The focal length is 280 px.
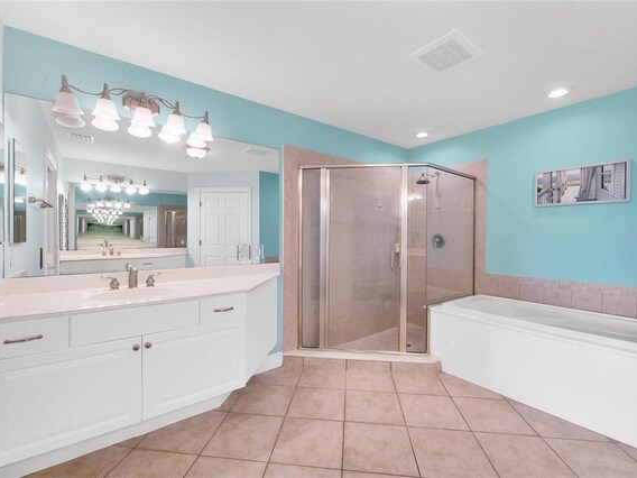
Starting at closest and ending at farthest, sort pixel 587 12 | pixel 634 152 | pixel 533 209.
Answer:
pixel 587 12, pixel 634 152, pixel 533 209

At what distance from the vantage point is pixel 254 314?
6.59 feet

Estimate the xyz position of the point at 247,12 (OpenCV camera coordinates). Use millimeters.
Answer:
(-364, -1154, 1455)

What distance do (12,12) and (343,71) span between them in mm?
1798

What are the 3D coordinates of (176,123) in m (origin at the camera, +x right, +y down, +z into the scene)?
(-0.95, -0.77, 1.90)

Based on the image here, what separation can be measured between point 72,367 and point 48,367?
8 centimetres

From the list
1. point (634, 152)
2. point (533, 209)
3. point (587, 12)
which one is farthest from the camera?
point (533, 209)

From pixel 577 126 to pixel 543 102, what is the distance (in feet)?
1.15

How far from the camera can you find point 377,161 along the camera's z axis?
343cm

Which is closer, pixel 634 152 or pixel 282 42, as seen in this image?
pixel 282 42

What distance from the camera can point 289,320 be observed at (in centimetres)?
263

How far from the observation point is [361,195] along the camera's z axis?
3.01m

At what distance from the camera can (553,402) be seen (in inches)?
73.7

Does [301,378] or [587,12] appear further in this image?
[301,378]

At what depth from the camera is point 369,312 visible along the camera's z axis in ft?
10.3

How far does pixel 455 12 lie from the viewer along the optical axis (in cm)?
143

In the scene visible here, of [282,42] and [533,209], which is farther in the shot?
[533,209]

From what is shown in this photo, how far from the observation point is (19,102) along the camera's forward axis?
61.5 inches

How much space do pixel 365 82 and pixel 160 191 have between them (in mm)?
1705

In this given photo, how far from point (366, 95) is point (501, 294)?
7.61 feet

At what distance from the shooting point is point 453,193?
3090 millimetres

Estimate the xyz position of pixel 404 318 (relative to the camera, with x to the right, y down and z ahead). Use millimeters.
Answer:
(796, 735, 2635)

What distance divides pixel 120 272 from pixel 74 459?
101 centimetres
